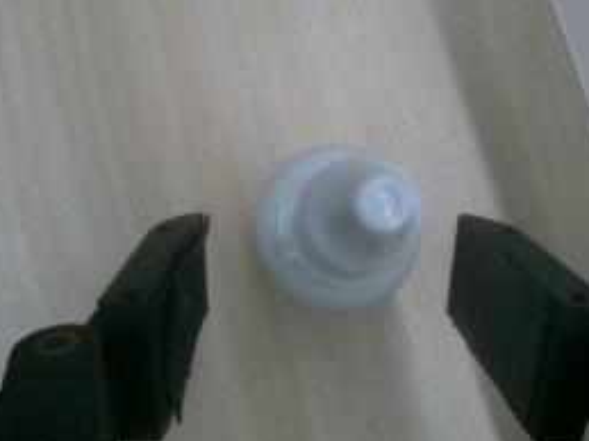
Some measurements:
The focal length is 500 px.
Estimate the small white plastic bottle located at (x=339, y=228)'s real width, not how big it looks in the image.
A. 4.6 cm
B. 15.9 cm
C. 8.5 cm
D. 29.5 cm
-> A.
